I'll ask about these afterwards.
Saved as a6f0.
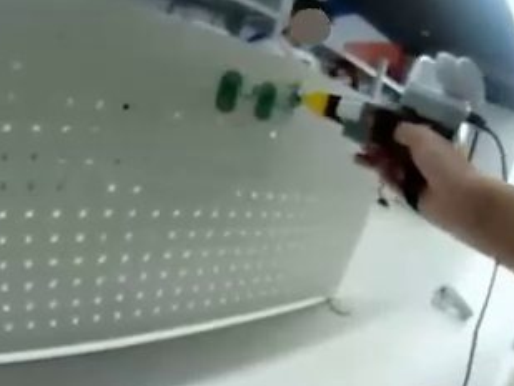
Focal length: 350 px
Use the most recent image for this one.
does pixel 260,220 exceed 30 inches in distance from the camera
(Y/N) N.
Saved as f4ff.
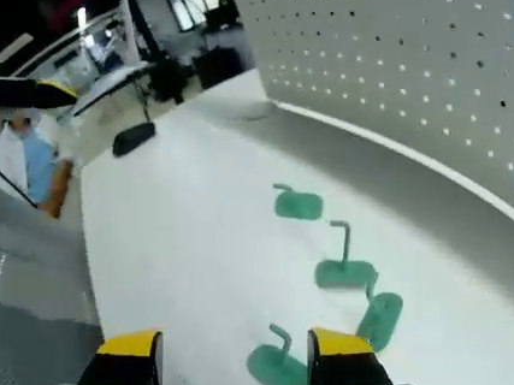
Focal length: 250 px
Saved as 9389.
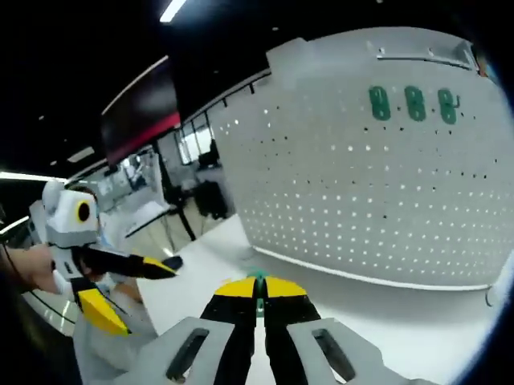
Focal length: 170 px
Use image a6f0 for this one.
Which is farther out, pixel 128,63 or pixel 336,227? pixel 336,227
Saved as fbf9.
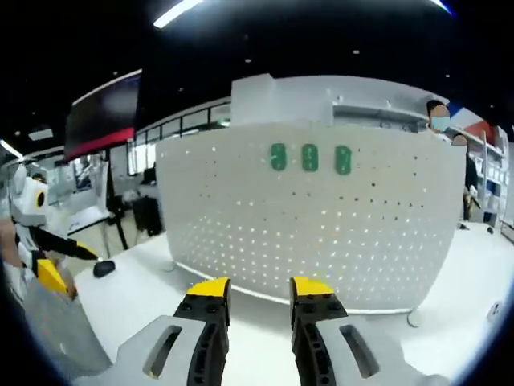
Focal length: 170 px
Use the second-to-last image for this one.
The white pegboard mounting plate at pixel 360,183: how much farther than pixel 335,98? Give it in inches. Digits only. 1.2
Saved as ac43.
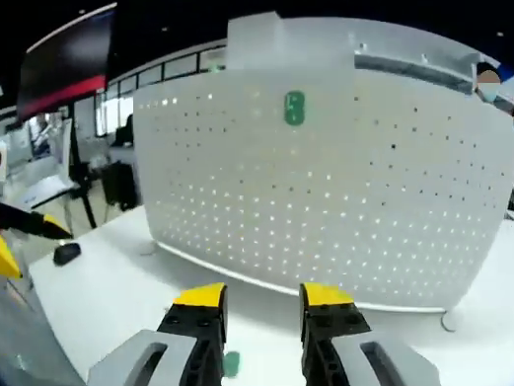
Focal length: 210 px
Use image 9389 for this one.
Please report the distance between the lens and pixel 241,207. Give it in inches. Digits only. 17.0
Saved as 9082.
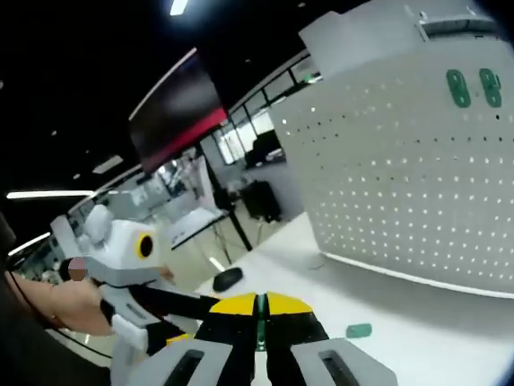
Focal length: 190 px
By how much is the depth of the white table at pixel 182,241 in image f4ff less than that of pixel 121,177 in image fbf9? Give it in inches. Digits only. 140.3
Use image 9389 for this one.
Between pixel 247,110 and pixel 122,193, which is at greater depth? pixel 122,193
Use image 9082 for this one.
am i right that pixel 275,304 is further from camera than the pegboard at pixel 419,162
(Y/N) N.
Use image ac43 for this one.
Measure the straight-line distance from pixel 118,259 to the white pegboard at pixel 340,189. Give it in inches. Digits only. 19.6
